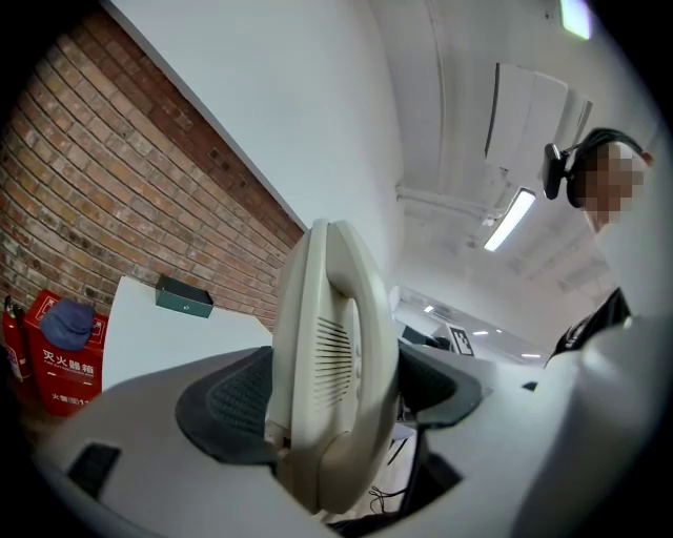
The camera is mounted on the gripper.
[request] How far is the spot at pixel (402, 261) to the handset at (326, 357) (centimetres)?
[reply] 379.2 centimetres
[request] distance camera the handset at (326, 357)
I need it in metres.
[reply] 0.076 metres
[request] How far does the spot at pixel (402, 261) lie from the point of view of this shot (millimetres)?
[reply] 3533 millimetres
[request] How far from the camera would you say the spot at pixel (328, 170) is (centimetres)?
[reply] 89.4 centimetres
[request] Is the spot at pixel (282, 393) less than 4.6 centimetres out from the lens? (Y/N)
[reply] N
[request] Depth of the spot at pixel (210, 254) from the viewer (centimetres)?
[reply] 66.5 centimetres
